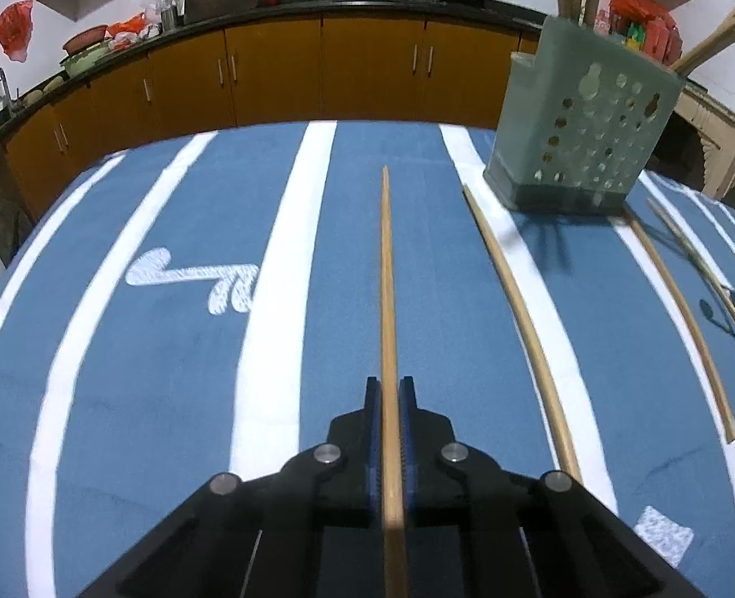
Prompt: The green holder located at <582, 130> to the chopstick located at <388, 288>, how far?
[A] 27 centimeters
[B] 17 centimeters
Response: [B]

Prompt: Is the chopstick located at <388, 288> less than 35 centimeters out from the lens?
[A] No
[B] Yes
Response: [B]

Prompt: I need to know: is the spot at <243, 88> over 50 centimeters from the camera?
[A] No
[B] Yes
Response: [B]

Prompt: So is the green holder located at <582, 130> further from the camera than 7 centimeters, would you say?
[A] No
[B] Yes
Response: [B]

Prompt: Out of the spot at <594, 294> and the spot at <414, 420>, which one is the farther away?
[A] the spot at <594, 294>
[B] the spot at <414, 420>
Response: [A]

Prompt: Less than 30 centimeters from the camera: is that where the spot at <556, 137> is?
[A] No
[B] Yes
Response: [B]

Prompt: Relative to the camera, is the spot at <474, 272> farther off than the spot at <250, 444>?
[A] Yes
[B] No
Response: [A]

